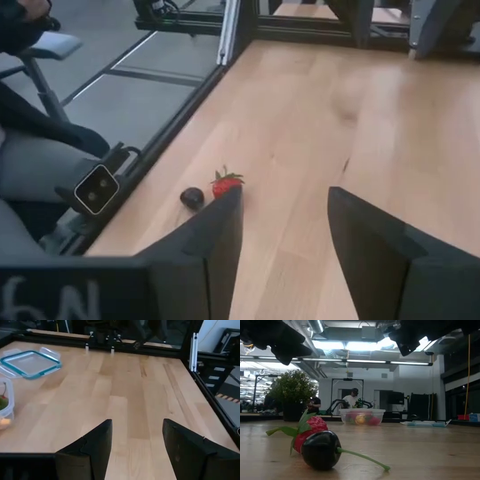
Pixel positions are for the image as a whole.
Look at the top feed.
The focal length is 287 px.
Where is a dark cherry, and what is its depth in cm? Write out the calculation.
Position in the image: (192, 195)
Endpoints: (185, 206), (201, 190)
Apparent size = √((201 − 185)² + (206 − 190)²) = 23 px
Physical size ≈ 2.4 cm
Distance = focal length × physical size ÷ apparent size = 287 × 2.4 ÷ 23 = 29.9 cm
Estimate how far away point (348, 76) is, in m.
0.472
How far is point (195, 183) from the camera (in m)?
0.347
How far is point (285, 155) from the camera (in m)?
0.365
